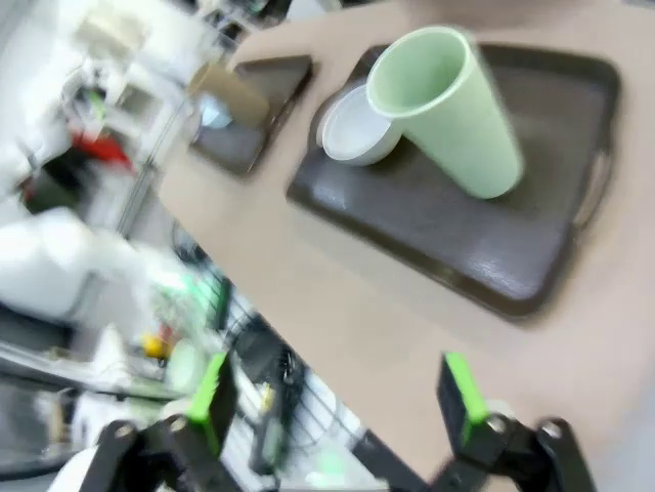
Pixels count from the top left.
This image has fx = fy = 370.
(1) point (430, 271) further from lens than the white-grey bowl at (353, 127)
Write 1 for yes and 0 for no.
Solution: 0
(2) Depth estimate for point (231, 93), please.
Solution: 63.4 cm.
(3) I want to know how far point (292, 85) is from the camera.
Solution: Point (292, 85) sits about 66.0 cm away.
(4) Any idea how far point (276, 327) is from the white-grey bowl at (353, 127)?
Solution: Roughly 28.0 cm in a straight line.
(5) How far is point (276, 327) from where the picture was taken?
Solution: The depth is 48.7 cm.
(6) I'm checking: point (122, 200) further than 200 cm from the camera? Write 1 for yes and 0 for no.
Solution: 1
(7) Camera-wise, point (562, 101) or point (63, 160), which is closer?
Solution: Point (562, 101) is closer to the camera.
